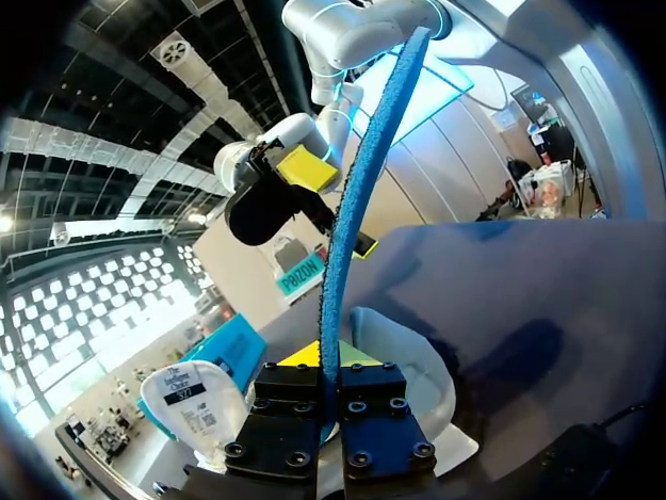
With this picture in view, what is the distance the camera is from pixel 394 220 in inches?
81.93

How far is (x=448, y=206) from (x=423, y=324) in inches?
80.93

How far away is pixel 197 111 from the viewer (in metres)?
3.46

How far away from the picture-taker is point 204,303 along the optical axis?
380.6cm

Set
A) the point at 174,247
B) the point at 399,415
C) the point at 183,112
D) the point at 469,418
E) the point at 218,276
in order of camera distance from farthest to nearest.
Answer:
the point at 174,247
the point at 183,112
the point at 218,276
the point at 469,418
the point at 399,415

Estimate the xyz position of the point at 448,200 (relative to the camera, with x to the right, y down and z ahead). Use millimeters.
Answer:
(1174, -506, 2055)

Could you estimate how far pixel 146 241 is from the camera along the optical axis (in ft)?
17.23

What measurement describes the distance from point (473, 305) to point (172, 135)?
5.54 meters

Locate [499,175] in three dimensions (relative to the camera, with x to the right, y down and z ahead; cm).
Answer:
(190.5, -86.9, 196.6)

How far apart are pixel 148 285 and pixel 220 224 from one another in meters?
4.84

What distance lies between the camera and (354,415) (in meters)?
0.06

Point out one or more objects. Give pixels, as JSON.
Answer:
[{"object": "shoe", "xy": [423, 363]}, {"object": "insole", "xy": [359, 208]}]

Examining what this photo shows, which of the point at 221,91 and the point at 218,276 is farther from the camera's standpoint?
the point at 221,91

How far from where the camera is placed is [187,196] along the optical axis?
5.80m

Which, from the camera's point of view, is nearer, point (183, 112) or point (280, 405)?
point (280, 405)

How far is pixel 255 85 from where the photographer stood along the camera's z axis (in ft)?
12.87

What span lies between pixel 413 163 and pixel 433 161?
242 millimetres

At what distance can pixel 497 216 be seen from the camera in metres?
1.94
